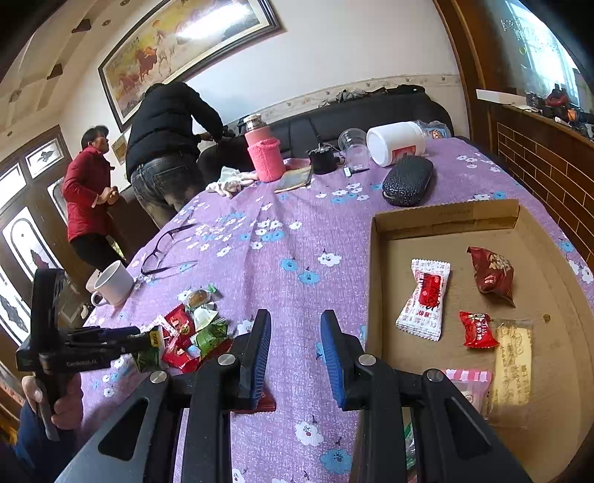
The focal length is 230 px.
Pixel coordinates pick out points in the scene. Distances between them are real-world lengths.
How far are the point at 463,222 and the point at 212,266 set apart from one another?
364mm

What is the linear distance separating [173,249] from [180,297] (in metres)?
0.20

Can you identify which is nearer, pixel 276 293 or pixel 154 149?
pixel 276 293

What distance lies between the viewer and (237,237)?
391 mm

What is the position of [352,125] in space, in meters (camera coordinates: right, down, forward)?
(0.372, -0.821, 1.230)

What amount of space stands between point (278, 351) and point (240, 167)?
156.0 centimetres

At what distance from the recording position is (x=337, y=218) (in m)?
0.33

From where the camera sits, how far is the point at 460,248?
20.4cm

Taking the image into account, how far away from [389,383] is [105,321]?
510 millimetres

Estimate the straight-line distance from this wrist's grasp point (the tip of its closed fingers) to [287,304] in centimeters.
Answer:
10.4

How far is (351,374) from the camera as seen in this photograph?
7.4 cm

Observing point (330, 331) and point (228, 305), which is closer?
point (330, 331)

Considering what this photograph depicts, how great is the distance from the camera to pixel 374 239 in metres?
0.23

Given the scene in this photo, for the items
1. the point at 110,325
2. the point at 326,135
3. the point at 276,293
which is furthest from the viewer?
the point at 326,135

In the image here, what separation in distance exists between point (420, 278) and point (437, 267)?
2.9 cm

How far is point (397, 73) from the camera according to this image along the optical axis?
3.509 ft

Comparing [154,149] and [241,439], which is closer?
[241,439]

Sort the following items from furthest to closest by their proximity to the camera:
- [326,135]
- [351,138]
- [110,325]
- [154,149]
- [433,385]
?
1. [326,135]
2. [154,149]
3. [351,138]
4. [110,325]
5. [433,385]

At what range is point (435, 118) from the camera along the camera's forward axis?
1.01m

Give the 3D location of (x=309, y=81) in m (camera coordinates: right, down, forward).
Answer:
(0.115, -1.235, 1.266)

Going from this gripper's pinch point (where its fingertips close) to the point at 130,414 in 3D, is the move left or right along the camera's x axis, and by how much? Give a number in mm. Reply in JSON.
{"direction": "left", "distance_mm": 52}

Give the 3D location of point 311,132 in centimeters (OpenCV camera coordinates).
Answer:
(11.8, -79.6, 130.4)

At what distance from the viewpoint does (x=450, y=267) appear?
0.18 metres

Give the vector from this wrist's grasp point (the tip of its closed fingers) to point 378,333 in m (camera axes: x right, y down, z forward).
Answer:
(0.066, 0.023, 0.034)

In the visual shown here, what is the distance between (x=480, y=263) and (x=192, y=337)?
1.020 feet

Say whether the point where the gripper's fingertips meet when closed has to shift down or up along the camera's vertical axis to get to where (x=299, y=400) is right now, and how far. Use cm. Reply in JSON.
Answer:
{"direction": "down", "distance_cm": 7.5}

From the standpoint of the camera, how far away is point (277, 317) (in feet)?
0.74
